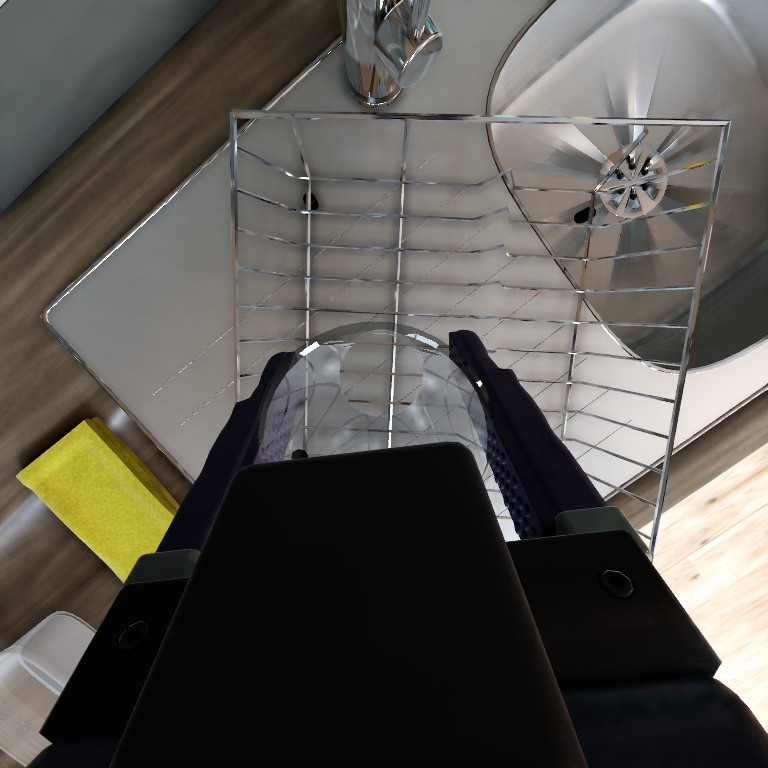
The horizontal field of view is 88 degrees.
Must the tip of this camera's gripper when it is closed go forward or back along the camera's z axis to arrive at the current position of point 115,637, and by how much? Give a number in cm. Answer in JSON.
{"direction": "back", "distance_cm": 11.3}

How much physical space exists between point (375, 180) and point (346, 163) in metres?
0.040

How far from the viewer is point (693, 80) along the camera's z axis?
0.456 metres

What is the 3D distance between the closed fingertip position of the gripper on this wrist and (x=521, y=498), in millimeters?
95

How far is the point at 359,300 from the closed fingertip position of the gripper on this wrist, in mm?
197

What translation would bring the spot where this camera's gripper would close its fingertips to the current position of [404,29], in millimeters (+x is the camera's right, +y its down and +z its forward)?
(16, -193, 59)

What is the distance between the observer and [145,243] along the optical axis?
1.135ft

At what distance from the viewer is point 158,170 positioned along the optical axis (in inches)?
13.30

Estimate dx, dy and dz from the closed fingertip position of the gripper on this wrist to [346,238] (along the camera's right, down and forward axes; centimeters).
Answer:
(-2.9, -11.6, 17.7)

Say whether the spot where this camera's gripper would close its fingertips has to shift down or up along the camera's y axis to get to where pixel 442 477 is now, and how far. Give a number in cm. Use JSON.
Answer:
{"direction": "down", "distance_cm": 2.1}

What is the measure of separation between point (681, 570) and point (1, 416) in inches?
73.81

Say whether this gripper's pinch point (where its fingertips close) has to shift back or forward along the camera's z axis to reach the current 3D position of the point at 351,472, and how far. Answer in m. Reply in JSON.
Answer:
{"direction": "back", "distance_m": 0.121}

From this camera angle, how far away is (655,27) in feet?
1.468

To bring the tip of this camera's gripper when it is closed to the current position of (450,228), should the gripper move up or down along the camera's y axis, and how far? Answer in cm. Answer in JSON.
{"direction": "up", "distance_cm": 12.4}

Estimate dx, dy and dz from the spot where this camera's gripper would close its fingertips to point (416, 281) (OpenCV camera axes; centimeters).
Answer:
(3.1, -7.5, 16.1)

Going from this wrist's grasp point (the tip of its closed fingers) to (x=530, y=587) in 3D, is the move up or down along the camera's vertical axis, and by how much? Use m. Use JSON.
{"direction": "down", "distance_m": 0.039}

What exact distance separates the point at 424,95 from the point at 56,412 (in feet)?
1.429

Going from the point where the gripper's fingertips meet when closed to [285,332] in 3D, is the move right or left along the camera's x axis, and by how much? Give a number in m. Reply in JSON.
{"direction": "left", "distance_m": 0.085}

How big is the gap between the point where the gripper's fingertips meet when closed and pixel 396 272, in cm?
18.1

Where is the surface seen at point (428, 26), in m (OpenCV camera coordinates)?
(0.026, -0.207, 0.229)
